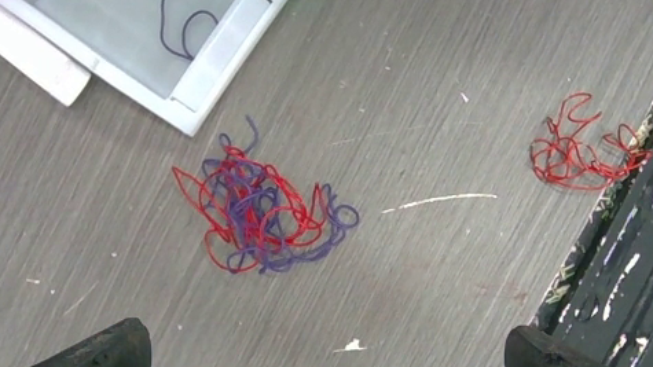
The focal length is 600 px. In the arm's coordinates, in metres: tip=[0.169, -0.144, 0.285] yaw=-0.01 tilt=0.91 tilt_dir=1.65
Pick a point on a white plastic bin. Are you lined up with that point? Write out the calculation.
White plastic bin: pixel (94, 14)
Going straight down, the gripper lands at: (375, 297)
Offset right in the image ~ -0.208 m
Offset up in the image ~ 0.208 m
Image right, in the arm's axes = (cos(yaw), sin(yaw)) = (cos(-0.01), sin(-0.01)) = (1.000, -0.010)
Image up, in the arm's axes = (-sin(yaw), cos(yaw)) = (0.010, 1.000)
Move = offset right * image right + offset up * image up = -0.208 * (1.000, -0.010) + 0.208 * (0.010, 1.000) = (-0.206, 0.210) m
Target = tip + move = (0.169, -0.144) + (-0.206, 0.210) = (-0.037, 0.066) m
Distance to move = sqrt((-0.206)**2 + 0.210**2) = 0.294 m
Lined up (within 0.02 m)? 0.294 >= 0.02, so no
